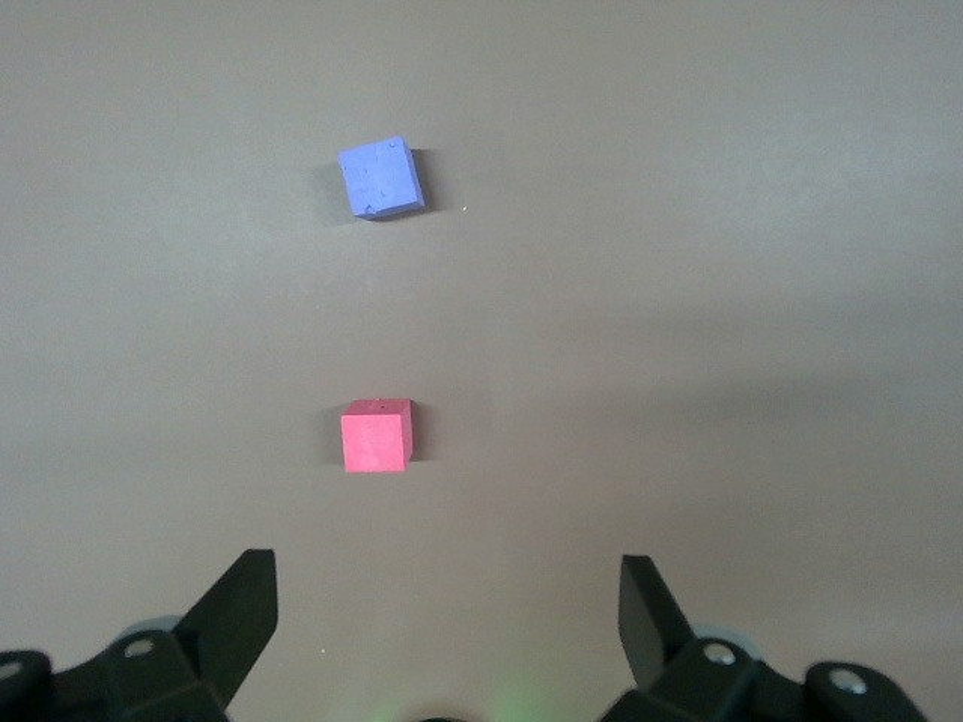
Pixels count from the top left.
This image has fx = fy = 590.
How much up-down offset separates the blue block seen at x=379, y=172 from the TCP's approach line in the tool frame?
1: 20.7cm down 2: 20.7cm up
2
Forward distance along the approach axis, fingertips to the blue block seen at x=379, y=172?
1: 14.8cm 2: 38.4cm 3: 23.8cm
2
In which direction and by how much should the end effector translate sideways to align with the blue block seen at x=379, y=172?
1: 8.7cm to the left 2: 8.7cm to the right
1
